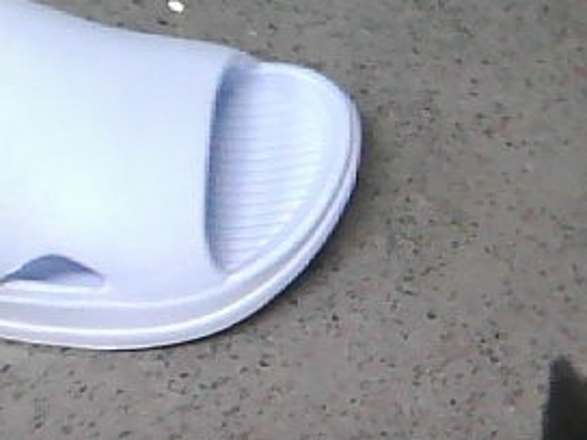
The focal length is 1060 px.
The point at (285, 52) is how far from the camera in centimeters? 39.5 cm
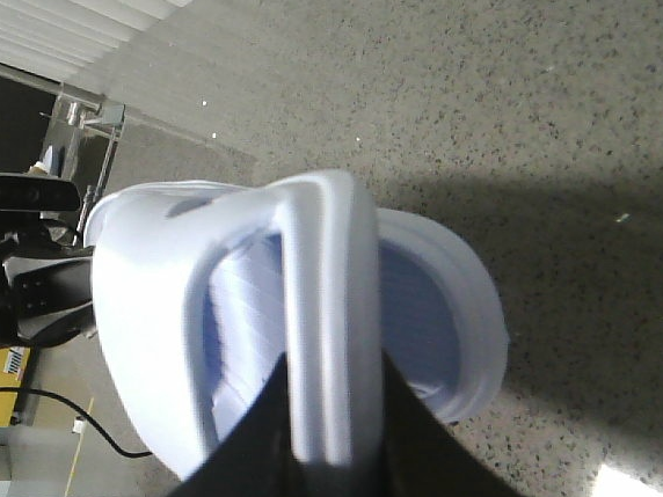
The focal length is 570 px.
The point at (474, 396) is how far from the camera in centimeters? 20.1 cm
